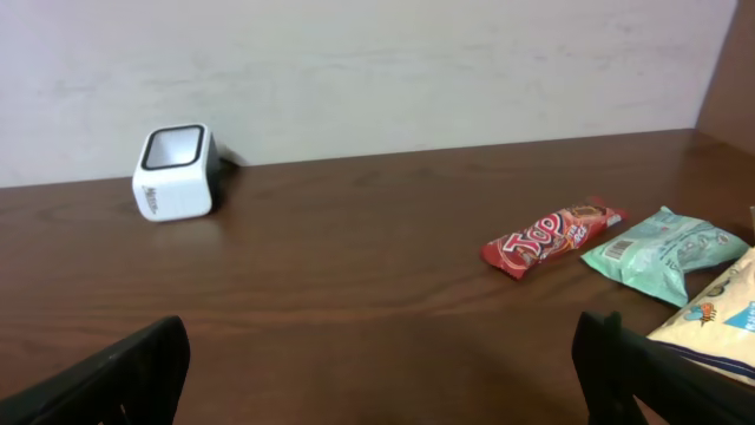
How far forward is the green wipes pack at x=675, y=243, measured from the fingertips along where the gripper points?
Around 21.4 centimetres forward.
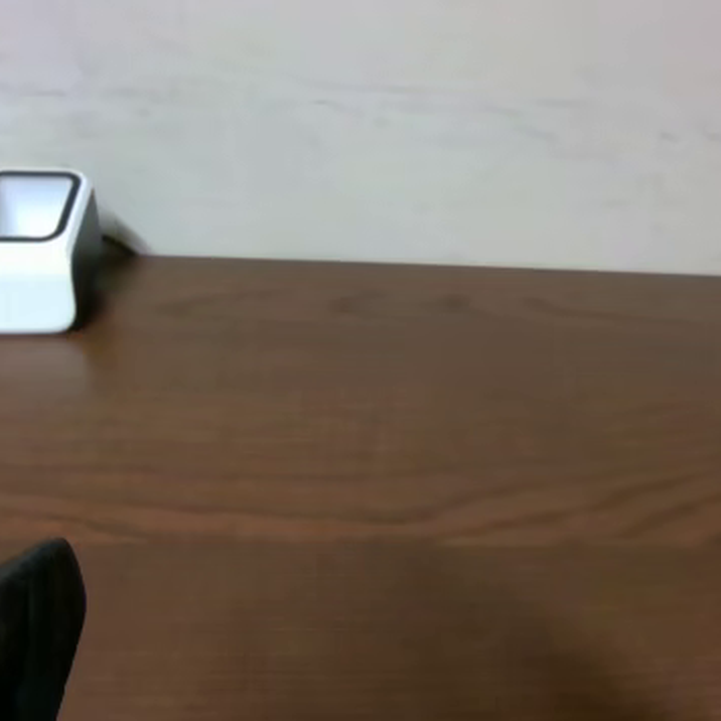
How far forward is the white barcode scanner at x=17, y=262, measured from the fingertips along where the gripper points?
Around 35.5 centimetres forward.
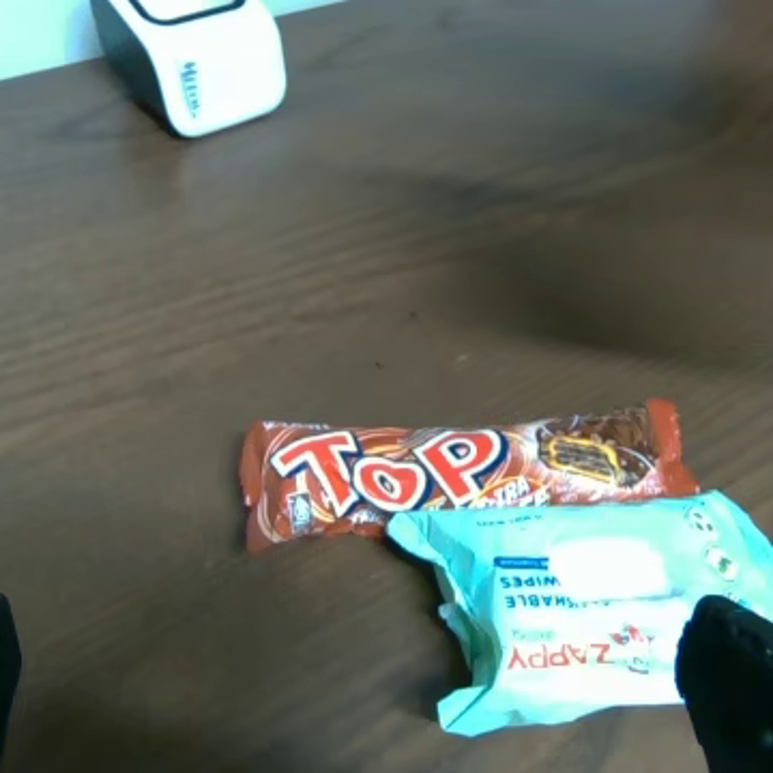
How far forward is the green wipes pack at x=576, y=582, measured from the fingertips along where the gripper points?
Around 9.2 centimetres forward.
